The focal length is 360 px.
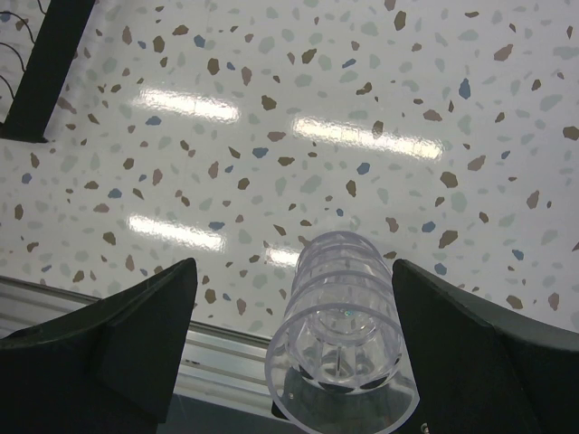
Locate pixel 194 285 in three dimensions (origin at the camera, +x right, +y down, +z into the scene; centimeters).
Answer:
(-4.2, 2.6, 14.6)

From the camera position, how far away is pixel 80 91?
430 mm

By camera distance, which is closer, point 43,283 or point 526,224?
point 526,224

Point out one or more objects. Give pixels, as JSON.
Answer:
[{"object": "clear tumbler", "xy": [343, 363]}]

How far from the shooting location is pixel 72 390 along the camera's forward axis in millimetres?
67

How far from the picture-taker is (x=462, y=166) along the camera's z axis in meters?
0.40

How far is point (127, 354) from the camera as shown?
8.8cm

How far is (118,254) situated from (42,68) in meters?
0.22

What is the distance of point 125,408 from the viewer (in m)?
0.09

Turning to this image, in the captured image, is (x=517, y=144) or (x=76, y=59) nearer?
(x=517, y=144)

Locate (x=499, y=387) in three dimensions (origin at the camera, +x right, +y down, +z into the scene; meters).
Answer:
(0.040, 0.033, 0.070)

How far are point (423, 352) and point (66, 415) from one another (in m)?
0.10

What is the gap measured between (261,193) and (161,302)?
1.044ft

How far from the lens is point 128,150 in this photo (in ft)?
1.42

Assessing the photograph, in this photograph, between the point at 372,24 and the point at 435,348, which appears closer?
the point at 435,348

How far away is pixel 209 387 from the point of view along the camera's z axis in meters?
0.45

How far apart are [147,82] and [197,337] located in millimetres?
317

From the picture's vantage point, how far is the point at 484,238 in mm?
402
